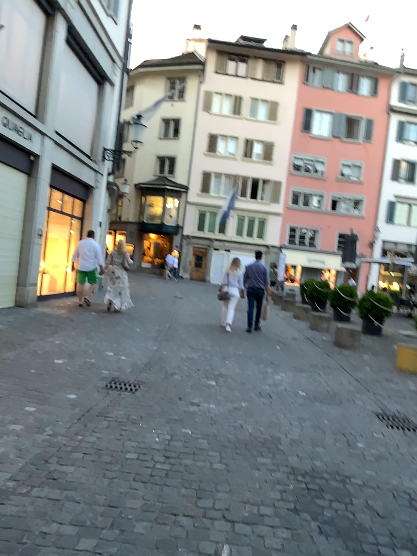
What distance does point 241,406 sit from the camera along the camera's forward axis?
15.1 feet

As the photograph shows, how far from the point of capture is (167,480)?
285 centimetres

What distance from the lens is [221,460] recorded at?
323 cm

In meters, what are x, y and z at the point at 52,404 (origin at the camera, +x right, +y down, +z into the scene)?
(-1.37, 1.16, 4.06)

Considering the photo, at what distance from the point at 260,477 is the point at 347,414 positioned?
2157 millimetres

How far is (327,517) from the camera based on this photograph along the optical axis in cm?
264

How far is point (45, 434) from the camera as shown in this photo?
3387 millimetres

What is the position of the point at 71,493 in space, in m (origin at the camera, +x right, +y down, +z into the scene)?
(-0.77, 1.25, 2.60)

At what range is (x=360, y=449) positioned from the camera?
386cm

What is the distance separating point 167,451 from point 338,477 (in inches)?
47.7

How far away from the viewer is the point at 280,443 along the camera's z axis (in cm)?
372

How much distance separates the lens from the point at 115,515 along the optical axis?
2.43 m

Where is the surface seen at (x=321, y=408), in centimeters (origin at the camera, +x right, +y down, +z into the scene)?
(122, 146, 492)

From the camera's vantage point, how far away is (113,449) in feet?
10.6
